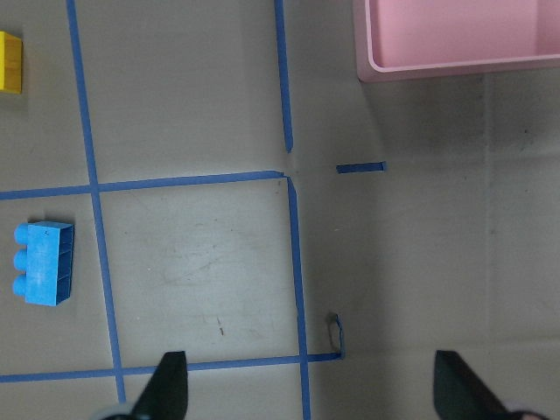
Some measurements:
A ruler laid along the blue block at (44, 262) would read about 10.0 cm.
